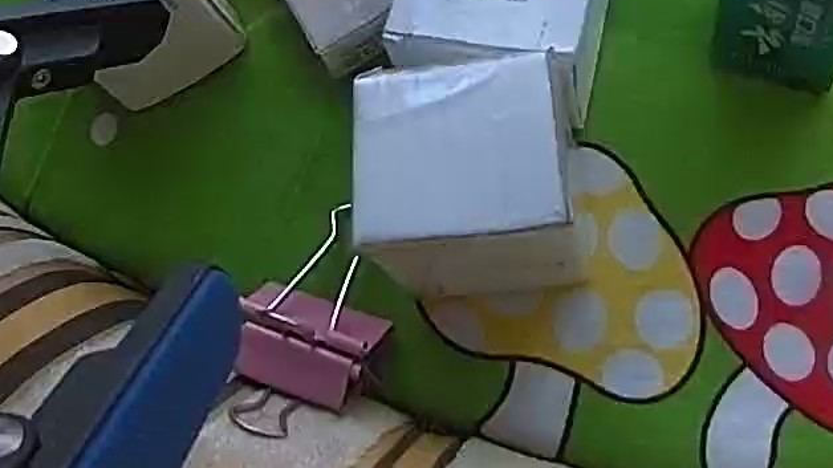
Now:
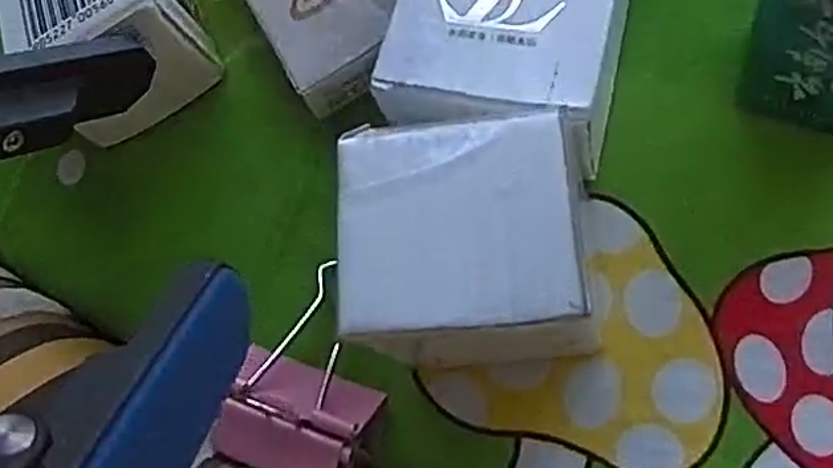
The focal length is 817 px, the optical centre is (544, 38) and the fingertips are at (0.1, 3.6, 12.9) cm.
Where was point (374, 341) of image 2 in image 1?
[384, 256]
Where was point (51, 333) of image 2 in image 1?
[73, 278]
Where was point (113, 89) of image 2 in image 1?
[132, 37]
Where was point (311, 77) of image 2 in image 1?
[328, 38]
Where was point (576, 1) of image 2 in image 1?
out of view
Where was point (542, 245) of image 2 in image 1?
[531, 164]
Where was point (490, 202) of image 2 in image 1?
[485, 130]
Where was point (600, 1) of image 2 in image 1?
out of view
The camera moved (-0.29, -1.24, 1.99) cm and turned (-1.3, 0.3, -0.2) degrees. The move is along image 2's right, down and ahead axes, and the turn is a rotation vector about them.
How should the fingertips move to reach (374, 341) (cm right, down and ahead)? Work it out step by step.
Match in image 1: (384, 256)
Lens distortion: too large to triangulate
Depth by eye ≈ 12.1 cm
Right of the camera ≈ -2.7 cm
Down from the camera ≈ 4.8 cm
From the fingertips = (right, down, depth) - fingertips = (-2.7, 4.8, 12.1) - (0.1, 3.6, 12.9) = (-2.8, 1.2, -0.8) cm
Would the fingertips close on that exact spot? maybe
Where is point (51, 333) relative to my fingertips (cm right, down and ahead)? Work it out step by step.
Match in image 1: (73, 278)
Lens distortion: too large to triangulate
Depth by eye ≈ 15.2 cm
Right of the camera ≈ -11.2 cm
Down from the camera ≈ 6.7 cm
From the fingertips = (right, down, depth) - fingertips = (-11.2, 6.7, 15.2) - (0.1, 3.6, 12.9) = (-11.3, 3.1, 2.3) cm
Would the fingertips close on that exact spot? no
